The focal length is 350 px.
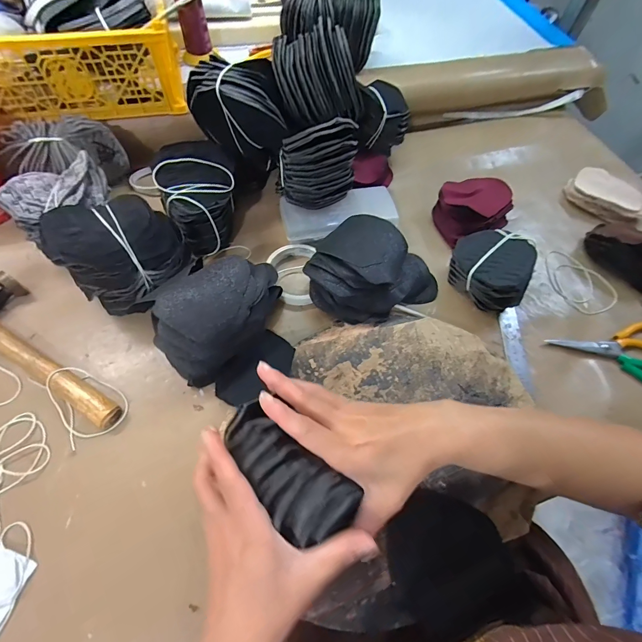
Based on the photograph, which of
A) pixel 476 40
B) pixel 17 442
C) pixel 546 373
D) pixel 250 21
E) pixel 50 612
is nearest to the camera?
pixel 50 612

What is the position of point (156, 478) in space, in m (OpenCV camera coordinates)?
(-0.167, 0.160, 0.353)

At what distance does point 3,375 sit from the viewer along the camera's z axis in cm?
38.6

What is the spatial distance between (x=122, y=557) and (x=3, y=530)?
11.4cm

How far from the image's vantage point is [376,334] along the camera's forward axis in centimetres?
42.9

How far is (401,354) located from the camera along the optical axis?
0.42m

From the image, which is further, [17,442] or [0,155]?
[0,155]

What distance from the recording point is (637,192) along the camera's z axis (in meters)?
0.54

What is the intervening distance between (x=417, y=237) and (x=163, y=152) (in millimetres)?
367

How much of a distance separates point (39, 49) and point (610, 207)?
798mm

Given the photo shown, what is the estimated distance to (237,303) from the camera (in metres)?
0.37

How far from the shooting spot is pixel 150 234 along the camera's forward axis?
0.39 meters

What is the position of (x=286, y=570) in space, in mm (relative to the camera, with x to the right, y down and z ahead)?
(-23, 172, 238)

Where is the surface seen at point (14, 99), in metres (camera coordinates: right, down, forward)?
(-0.398, -0.287, 0.449)

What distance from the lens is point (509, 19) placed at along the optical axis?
2.267 feet

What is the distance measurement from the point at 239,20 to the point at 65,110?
1.096 feet

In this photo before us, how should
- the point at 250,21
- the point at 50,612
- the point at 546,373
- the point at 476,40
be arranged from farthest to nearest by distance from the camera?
the point at 476,40, the point at 250,21, the point at 546,373, the point at 50,612

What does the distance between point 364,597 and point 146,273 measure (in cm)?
38.9

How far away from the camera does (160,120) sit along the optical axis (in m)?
0.54

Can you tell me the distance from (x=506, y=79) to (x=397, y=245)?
465 millimetres

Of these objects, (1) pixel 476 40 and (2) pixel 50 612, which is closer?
(2) pixel 50 612

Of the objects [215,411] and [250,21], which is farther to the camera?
[250,21]

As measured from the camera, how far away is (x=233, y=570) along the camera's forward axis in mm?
240
